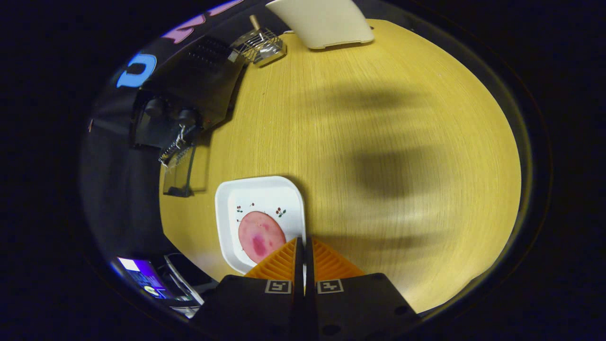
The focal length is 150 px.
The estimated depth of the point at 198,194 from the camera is 0.28 metres.
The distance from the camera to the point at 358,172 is 0.14 metres.
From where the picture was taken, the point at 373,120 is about 0.13 metres away.
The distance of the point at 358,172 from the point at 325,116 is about 0.08 metres.
